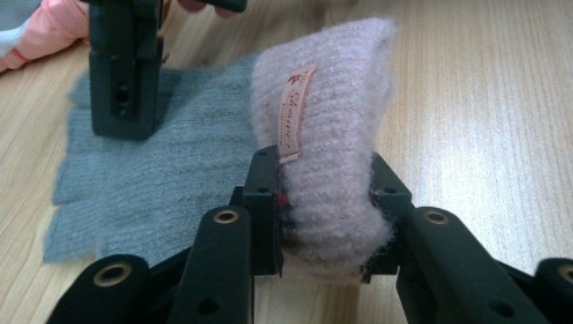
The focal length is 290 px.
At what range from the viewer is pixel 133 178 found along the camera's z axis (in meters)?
0.127

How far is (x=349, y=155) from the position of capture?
8.4 centimetres

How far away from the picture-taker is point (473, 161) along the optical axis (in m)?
0.117

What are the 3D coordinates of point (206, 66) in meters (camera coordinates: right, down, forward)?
(-0.047, -0.056, 0.172)

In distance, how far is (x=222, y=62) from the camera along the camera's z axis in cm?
17.0

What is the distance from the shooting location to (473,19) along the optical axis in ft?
0.486

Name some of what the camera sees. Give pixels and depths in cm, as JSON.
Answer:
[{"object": "grey glove", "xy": [149, 176], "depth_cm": 12.6}]

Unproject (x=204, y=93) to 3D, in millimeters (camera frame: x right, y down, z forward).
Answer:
(-41, -34, 147)

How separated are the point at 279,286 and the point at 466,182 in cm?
8.3

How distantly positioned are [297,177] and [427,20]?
0.404ft

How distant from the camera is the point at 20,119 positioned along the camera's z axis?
0.607ft

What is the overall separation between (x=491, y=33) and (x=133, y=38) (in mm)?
162

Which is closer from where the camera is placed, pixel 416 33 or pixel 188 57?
pixel 416 33

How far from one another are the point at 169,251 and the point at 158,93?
0.306ft

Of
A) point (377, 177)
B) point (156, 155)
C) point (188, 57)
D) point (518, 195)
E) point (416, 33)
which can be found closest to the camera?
point (377, 177)

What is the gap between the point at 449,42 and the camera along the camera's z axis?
5.71 inches

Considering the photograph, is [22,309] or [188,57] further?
[188,57]

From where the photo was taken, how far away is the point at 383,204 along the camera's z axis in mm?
77
